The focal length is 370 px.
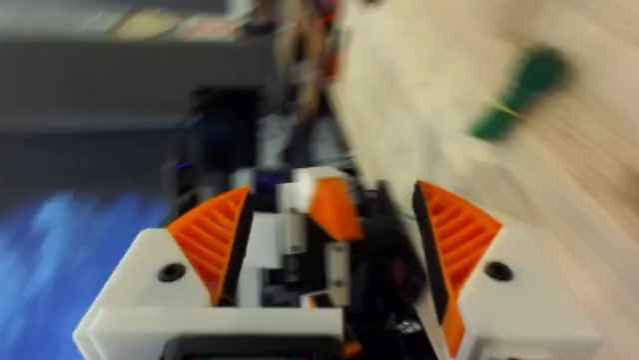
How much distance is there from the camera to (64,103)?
265.4 centimetres

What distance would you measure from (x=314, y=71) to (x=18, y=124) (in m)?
2.46

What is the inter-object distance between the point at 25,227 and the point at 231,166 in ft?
4.73

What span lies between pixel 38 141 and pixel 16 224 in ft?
2.11

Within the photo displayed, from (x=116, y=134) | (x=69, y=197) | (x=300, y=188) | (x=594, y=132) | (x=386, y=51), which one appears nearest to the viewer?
(x=594, y=132)

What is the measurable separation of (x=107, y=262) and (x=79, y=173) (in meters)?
0.75

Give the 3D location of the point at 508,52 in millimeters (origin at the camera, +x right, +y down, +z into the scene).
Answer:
(169, -112, 334)

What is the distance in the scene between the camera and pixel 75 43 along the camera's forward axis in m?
2.59

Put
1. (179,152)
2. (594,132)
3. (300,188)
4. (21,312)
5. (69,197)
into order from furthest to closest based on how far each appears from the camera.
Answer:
(69,197)
(21,312)
(179,152)
(300,188)
(594,132)

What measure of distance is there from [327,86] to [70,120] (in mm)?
2274

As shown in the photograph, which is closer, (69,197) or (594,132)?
(594,132)

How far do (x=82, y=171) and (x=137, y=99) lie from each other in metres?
0.65

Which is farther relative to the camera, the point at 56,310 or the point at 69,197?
the point at 69,197

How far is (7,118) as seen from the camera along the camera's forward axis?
2.59 m

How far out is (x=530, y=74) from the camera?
0.28 m

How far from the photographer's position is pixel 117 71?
269.0 centimetres

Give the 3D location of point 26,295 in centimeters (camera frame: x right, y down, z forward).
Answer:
(-174.6, 71.0, 214.3)

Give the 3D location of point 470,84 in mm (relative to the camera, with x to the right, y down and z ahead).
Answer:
(156, -96, 387)

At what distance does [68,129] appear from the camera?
275.7 centimetres

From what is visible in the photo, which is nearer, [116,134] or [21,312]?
[21,312]

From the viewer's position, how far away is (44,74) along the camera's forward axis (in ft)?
8.48

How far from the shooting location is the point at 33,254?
226.9 centimetres

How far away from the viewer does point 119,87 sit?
2.72 m
